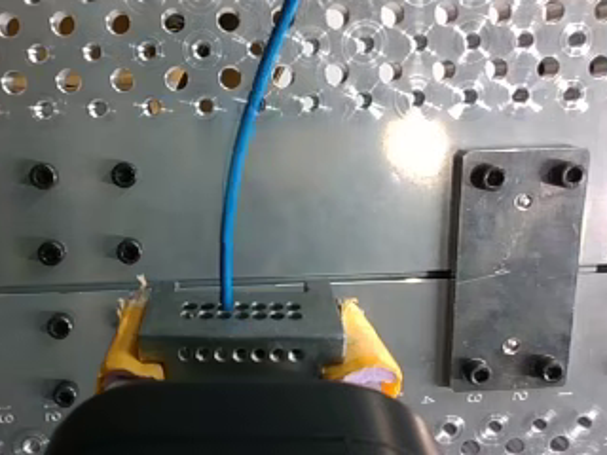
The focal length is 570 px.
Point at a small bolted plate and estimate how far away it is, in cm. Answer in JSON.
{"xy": [518, 209], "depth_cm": 22.5}
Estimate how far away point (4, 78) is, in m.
0.212
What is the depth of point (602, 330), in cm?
24.2
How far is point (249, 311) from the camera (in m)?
0.120
